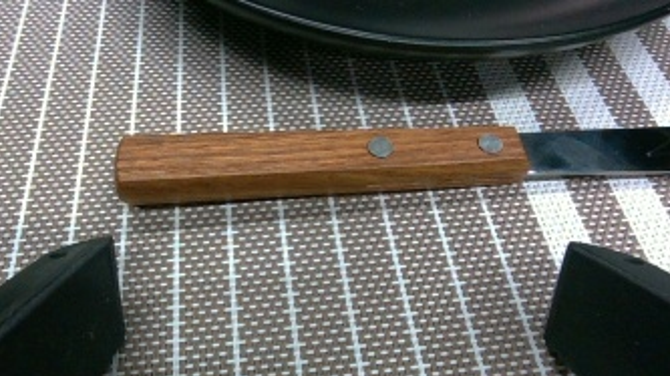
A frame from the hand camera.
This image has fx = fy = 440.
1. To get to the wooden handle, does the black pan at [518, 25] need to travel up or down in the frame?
Down
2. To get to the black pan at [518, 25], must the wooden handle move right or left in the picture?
Right
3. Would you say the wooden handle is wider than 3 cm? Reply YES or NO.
NO
